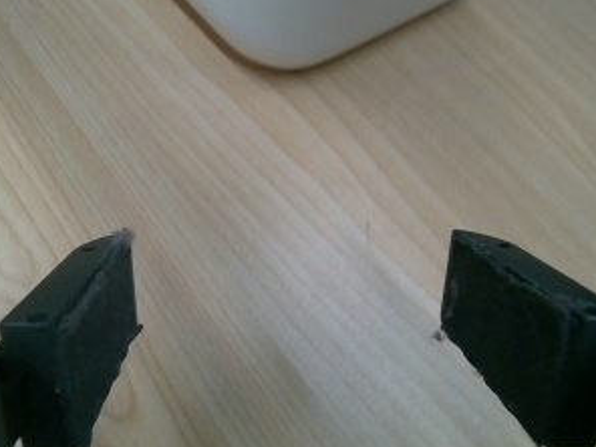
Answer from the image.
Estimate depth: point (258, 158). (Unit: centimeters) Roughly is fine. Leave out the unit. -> 17
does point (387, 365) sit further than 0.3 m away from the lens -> No.
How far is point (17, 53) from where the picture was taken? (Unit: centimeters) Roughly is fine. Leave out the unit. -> 16
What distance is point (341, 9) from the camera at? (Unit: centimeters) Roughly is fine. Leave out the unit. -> 22
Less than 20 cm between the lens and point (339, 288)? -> Yes.
